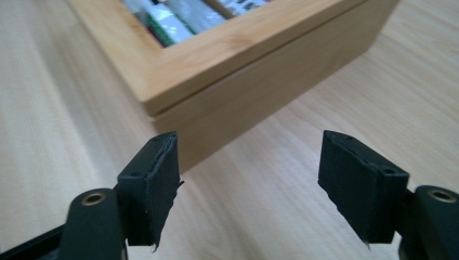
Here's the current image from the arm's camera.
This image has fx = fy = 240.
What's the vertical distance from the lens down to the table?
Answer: 0.167 m
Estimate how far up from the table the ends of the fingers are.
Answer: 0.067 m
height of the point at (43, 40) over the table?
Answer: 0.000 m
